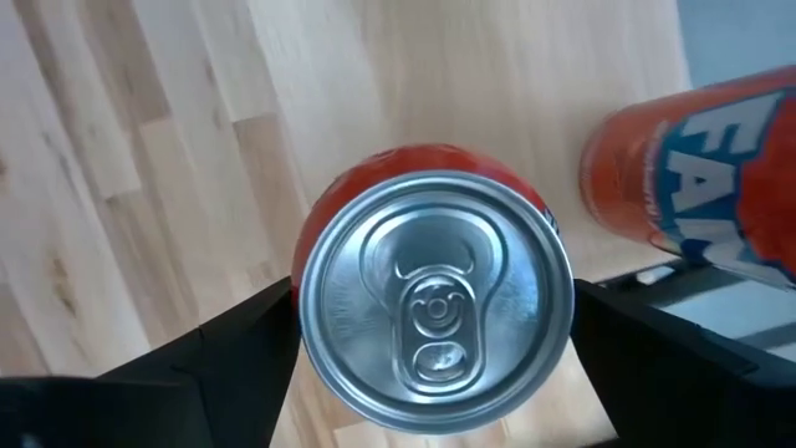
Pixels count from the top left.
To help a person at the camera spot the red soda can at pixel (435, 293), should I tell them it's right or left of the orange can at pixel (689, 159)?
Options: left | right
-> left
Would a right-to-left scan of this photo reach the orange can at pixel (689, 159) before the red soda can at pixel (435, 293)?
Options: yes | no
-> yes
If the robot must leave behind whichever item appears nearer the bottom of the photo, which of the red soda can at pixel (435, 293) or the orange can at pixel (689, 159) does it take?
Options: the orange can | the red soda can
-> the orange can
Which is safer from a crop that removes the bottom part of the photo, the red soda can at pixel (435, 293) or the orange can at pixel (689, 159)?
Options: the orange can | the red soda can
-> the orange can
